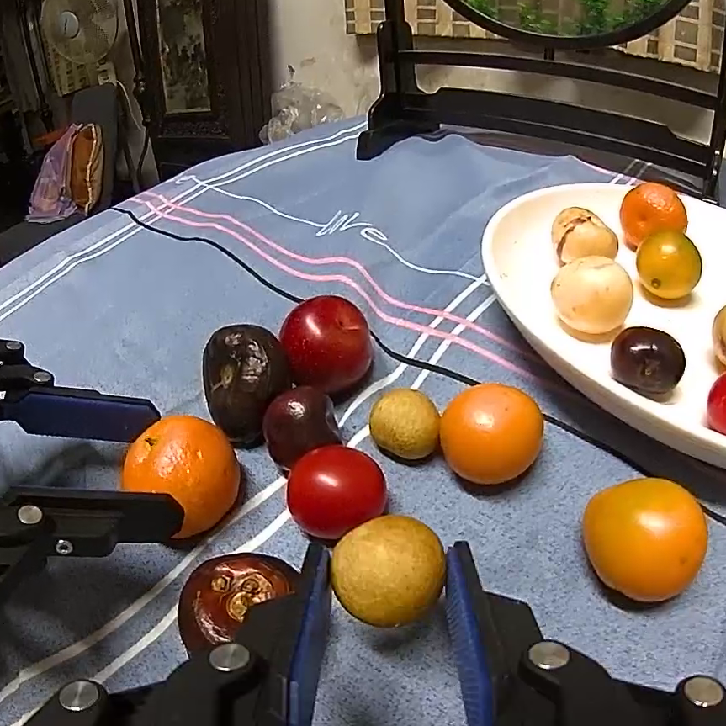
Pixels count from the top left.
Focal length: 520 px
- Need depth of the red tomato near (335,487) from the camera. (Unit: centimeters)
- About 15.9 cm.
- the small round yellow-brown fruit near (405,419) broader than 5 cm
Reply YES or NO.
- NO.
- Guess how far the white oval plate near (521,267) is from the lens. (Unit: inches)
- Maybe 10.0 in.
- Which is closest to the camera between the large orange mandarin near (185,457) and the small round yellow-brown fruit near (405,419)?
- I'd say the large orange mandarin.
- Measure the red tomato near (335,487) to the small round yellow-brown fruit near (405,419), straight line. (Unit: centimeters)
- Approximately 4.0 cm.
